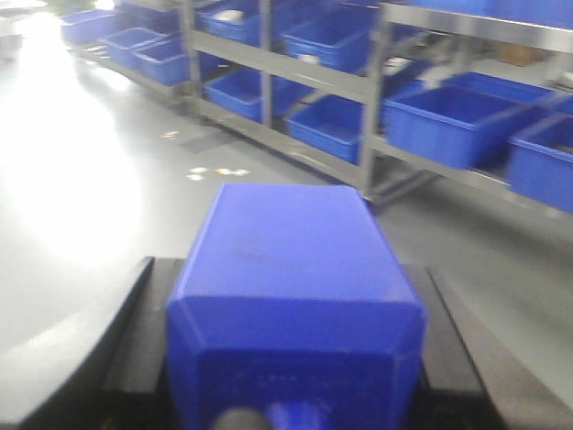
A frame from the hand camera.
Query: I'd like to know which is nearer the camera: point x=213, y=335 or point x=220, y=162.
a: point x=213, y=335
b: point x=220, y=162
Result: a
Query: I'd like to know which is nearer the camera: the wider blue block at x=296, y=297 or point x=226, y=187.
a: point x=226, y=187
b: the wider blue block at x=296, y=297
Result: b
Query: I'd like to know which is nearer the camera: point x=109, y=180 or point x=338, y=281.
a: point x=338, y=281
b: point x=109, y=180
Result: a
